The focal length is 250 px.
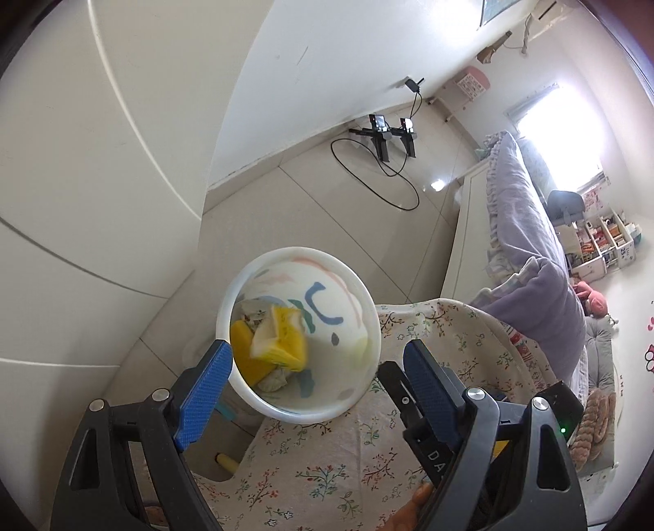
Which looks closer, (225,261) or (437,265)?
(225,261)

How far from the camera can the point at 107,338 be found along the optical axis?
0.822 ft

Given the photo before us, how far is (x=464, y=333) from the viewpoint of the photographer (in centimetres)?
35.6

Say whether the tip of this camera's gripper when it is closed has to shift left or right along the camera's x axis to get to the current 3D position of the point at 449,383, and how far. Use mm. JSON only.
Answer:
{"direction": "right", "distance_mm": 47}

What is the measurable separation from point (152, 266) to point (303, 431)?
283mm

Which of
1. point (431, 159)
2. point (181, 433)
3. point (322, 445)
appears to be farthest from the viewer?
point (431, 159)

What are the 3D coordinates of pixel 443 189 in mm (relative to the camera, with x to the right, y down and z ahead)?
(730, -505, 1296)

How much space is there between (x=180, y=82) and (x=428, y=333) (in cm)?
38.7

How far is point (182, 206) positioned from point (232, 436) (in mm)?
466

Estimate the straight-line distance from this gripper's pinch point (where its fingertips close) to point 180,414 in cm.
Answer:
8.2

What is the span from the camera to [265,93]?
1.172ft

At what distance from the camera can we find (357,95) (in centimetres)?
70.0

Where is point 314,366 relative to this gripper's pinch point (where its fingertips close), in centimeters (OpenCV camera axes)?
(-0.8, 10.1, 22.9)

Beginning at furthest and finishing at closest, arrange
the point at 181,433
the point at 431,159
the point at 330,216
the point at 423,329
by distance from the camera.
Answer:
the point at 431,159 > the point at 330,216 > the point at 423,329 > the point at 181,433

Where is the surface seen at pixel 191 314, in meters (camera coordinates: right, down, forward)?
(-0.275, 0.084, 0.488)

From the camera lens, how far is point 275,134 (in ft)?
1.785

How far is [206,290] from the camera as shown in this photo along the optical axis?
0.521 m

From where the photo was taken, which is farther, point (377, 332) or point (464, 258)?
point (464, 258)

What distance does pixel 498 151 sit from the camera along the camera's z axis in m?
1.013

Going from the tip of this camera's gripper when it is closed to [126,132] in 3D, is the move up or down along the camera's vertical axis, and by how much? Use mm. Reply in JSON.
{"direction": "up", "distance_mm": 117}

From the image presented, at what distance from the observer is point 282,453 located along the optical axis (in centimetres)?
24.6

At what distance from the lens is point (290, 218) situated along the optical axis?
70.0 cm

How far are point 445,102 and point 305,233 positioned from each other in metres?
2.806

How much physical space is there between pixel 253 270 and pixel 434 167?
151.2 cm

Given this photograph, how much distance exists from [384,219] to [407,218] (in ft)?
0.490

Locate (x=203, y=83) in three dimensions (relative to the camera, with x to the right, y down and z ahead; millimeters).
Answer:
(-78, -130, 119)

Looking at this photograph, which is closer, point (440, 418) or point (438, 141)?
point (440, 418)
